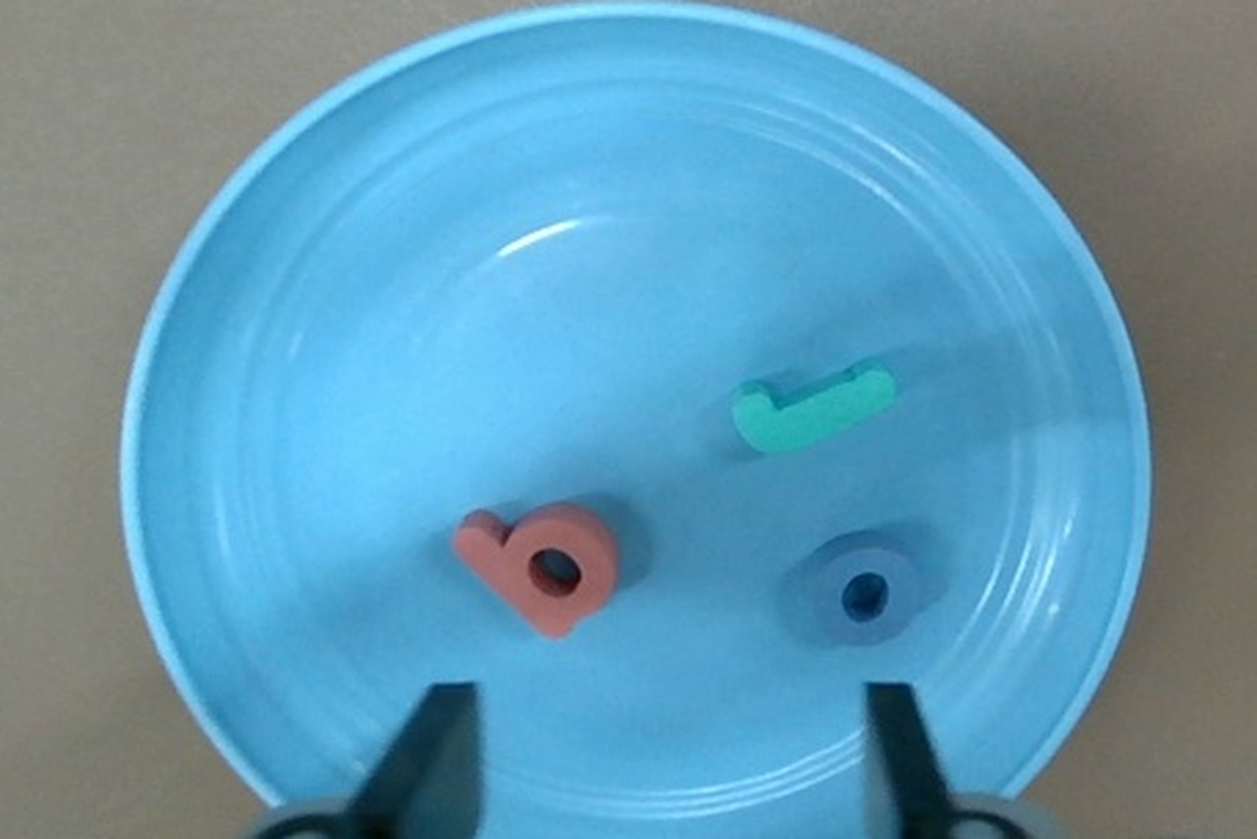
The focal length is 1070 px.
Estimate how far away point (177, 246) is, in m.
0.211
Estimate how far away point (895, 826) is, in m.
0.123
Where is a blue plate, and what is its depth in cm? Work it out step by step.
Position in the image: (292, 375)
Endpoints: (207, 207), (1069, 731)
Size in pixels = √((1069 − 207)² + (731 − 207)²) = 1009 px
Real size ≈ 19.6 cm
Depth = focal length × real size / size in pixels = 1070 × 19.6 / 1009 = 20.8 cm
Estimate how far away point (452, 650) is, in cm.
22.7
